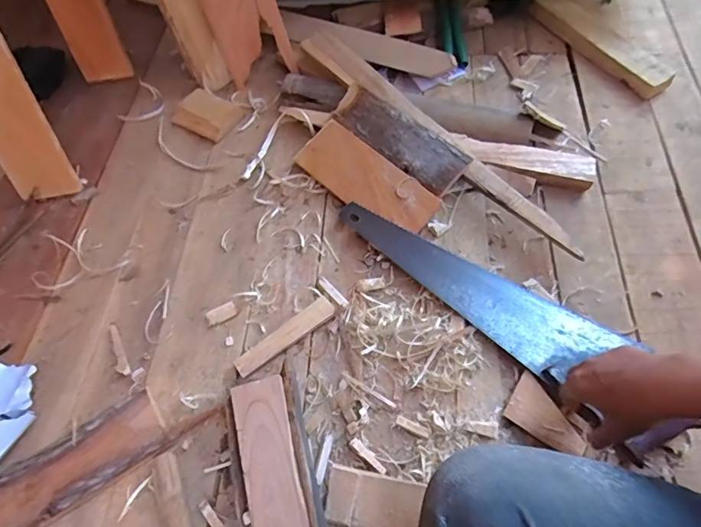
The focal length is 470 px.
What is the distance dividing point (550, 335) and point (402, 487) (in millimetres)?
264

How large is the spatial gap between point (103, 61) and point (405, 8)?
0.600 m

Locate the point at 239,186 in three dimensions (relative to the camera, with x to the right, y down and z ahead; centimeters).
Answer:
(-18.4, -12.7, 77.6)

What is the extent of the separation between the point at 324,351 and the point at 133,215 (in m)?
0.395

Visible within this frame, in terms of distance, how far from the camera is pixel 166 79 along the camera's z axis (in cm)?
97.2

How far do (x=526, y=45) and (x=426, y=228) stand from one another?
49.6 cm

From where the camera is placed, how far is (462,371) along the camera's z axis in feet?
1.967

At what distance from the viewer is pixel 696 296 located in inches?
24.80

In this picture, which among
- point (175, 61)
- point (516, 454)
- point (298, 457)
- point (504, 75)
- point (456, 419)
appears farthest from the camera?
point (175, 61)

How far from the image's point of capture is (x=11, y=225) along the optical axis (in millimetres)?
743

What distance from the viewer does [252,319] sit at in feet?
2.147

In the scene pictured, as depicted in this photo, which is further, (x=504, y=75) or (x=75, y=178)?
(x=504, y=75)

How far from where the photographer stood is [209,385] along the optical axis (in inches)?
24.07

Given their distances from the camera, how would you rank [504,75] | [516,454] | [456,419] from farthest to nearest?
[504,75]
[456,419]
[516,454]

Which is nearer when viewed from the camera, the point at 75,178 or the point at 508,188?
the point at 508,188

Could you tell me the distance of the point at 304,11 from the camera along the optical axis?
887 mm

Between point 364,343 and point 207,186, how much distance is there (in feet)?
1.260

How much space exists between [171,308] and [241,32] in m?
0.515

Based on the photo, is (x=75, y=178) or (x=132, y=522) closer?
(x=132, y=522)

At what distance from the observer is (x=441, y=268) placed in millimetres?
656

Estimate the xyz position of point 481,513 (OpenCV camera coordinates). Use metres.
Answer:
(0.098, 0.187, 0.351)

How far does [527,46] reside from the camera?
3.037ft

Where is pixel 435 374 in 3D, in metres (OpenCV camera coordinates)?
(0.108, 0.142, 0.598)
